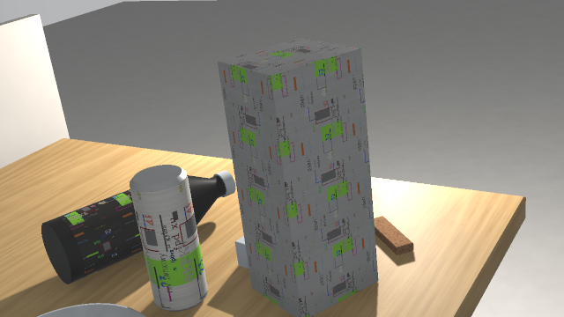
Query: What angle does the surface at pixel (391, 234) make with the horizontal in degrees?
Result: 1°
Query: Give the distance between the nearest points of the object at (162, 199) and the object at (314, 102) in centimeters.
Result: 4 cm
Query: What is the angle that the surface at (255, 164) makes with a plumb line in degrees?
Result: 0°
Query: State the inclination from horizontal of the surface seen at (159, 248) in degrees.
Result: 90°
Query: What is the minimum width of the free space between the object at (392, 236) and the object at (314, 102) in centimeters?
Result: 5 cm
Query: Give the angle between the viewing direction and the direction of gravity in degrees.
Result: 68°
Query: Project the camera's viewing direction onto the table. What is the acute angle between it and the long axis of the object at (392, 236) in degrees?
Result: 16°
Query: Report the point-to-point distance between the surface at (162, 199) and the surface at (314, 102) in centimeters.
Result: 16 cm
